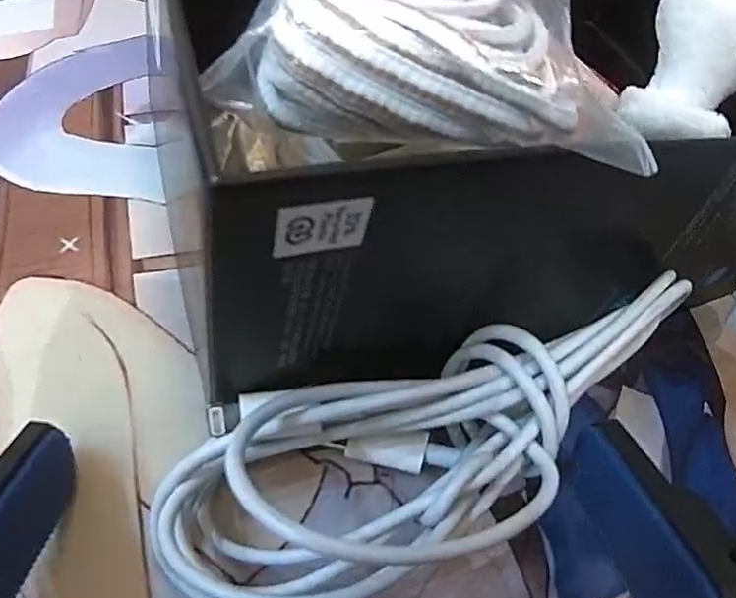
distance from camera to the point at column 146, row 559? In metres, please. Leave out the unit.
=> 0.100
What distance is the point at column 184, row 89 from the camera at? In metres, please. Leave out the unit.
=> 0.080
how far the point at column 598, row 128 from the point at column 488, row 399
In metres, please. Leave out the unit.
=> 0.054
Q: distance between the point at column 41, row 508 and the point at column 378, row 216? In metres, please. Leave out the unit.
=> 0.076
